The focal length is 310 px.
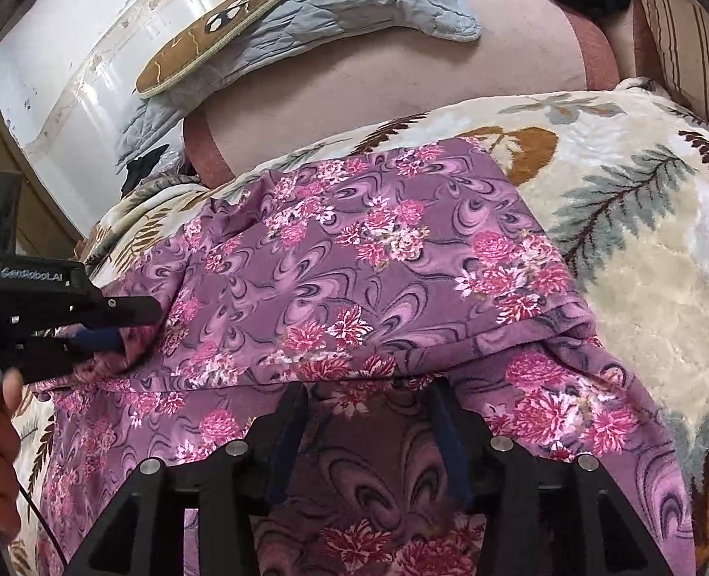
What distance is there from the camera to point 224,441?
0.123m

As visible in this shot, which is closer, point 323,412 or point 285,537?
point 285,537

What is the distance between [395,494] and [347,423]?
34mm

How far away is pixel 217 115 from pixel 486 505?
22.28 inches

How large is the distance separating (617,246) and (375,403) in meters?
0.149

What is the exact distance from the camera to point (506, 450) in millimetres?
67

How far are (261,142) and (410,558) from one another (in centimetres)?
52.6

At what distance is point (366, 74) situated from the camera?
364mm

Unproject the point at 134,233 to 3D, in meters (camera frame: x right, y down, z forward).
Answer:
(-0.404, -0.106, 0.453)

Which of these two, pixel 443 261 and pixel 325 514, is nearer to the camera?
pixel 325 514

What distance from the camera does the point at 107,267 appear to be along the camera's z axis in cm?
41.8

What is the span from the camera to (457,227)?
156 millimetres

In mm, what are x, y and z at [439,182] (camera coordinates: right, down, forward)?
(54, -68, 184)

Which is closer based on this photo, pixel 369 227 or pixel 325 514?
pixel 325 514

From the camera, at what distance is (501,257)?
130 mm

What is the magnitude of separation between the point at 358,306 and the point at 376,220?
67 millimetres

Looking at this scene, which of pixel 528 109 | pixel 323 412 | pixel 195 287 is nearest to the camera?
pixel 323 412

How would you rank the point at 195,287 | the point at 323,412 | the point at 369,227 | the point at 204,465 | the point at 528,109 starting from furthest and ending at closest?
the point at 528,109
the point at 195,287
the point at 369,227
the point at 323,412
the point at 204,465

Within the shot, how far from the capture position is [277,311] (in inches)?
6.74

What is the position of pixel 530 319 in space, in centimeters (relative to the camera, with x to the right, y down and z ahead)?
(6.6, 1.1, 10.2)

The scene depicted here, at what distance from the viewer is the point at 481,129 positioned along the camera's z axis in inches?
9.99

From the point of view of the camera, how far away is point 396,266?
158 millimetres

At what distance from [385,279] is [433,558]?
0.126 meters
